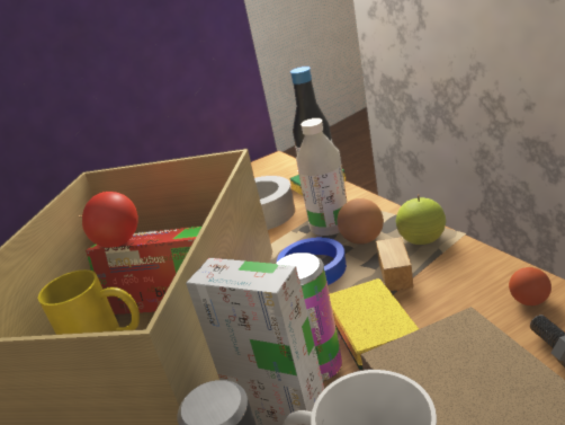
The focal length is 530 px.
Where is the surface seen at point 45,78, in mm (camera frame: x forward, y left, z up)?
(952, 425, 240)

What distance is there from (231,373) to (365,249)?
33.5 centimetres

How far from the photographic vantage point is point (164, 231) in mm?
732

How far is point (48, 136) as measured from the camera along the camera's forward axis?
3.228 ft

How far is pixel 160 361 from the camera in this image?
0.425 meters

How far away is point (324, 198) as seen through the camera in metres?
0.798

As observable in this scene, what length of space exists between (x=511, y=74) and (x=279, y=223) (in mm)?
457

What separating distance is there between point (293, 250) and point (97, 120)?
1.644 feet

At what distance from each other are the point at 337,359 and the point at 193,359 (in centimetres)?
15.8

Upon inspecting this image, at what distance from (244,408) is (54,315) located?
33.3 centimetres

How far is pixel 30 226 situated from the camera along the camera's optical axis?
0.665 m

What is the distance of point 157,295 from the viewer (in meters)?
0.699

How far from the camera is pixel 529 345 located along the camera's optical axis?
0.551m

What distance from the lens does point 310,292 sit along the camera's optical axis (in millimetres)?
506

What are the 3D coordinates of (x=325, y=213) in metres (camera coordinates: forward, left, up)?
(0.810, -0.065, -0.002)

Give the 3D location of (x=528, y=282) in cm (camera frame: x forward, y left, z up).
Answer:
(58.1, -26.6, -7.6)

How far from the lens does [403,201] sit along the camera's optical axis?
1312 millimetres
